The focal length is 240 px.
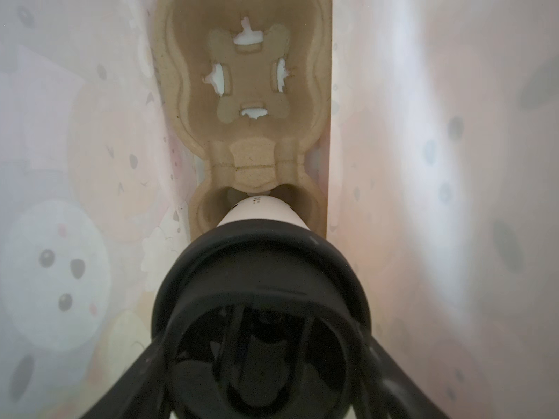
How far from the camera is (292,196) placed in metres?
0.179

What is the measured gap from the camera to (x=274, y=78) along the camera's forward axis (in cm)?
16.0

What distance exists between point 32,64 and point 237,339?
11.3 cm

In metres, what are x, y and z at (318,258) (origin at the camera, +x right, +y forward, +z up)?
(0.014, 0.086, -0.016)

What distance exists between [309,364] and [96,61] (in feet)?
0.478

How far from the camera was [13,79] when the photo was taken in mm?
69

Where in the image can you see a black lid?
[260,283]

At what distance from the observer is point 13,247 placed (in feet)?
0.232

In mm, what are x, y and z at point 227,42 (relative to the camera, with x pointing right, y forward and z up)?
(-35, 149, 104)

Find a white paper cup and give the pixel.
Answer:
(260,212)

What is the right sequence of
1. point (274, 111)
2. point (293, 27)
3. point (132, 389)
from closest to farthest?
point (132, 389) < point (293, 27) < point (274, 111)

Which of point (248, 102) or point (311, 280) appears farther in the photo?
point (248, 102)

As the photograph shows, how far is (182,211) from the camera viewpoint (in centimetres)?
17.6

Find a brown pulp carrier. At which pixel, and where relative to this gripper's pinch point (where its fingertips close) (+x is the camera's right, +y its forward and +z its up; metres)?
(250, 145), offset (-0.012, 0.064, 0.088)

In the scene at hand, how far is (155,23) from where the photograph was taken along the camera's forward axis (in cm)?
12.8

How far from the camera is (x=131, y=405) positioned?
63 millimetres

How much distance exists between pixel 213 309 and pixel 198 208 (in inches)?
4.34

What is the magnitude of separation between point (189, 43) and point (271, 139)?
2.97 inches

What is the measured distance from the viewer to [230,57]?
0.155m

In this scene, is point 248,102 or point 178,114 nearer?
point 178,114
